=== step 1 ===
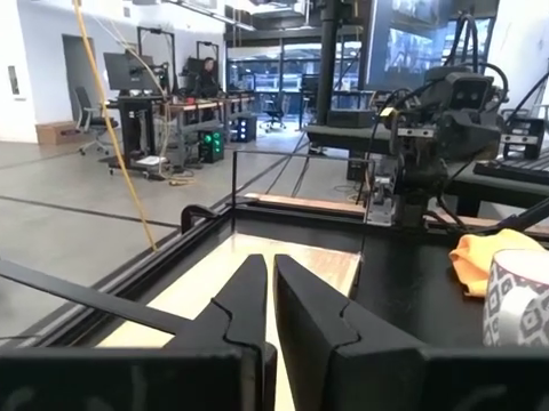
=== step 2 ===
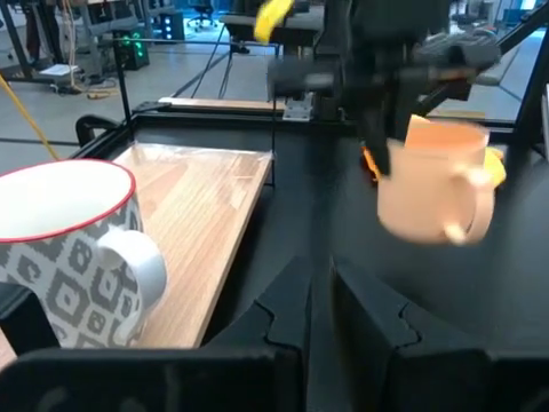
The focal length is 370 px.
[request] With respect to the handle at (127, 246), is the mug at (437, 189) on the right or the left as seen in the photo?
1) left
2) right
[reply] 2
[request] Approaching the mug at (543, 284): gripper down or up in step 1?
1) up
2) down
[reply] 2
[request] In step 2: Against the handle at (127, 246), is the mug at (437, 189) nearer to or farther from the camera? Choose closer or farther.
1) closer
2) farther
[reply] 2
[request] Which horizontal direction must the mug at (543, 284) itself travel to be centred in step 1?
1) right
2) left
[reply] 2
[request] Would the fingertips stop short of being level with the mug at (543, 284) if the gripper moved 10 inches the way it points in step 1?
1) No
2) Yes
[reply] 1
